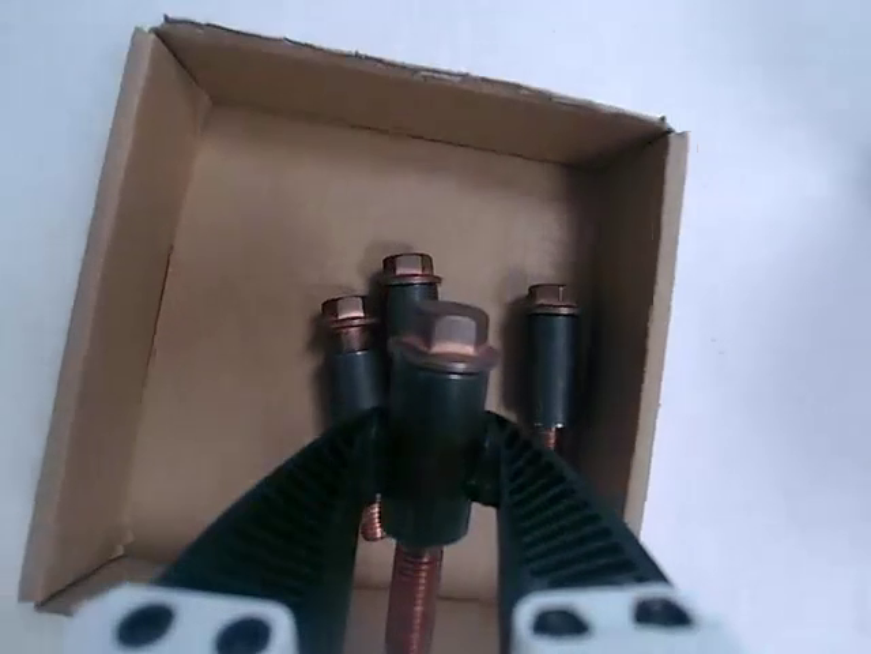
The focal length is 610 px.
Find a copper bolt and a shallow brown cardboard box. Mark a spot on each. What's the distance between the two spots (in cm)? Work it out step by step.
Copper bolt: at (415, 566), depth ~ 13.1 cm
Shallow brown cardboard box: at (274, 164), depth ~ 21.3 cm
Offset across the image ~ 12.0 cm
Depth offset = 21.3 - 13.1 = 8.2 cm
Straight-line distance = sqrt(offset across the image**2 + depth offset**2) = sqrt(12.0**2 + 8.2**2) = 14.5 cm
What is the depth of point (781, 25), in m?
0.24
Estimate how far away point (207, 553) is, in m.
0.09
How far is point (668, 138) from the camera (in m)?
0.19
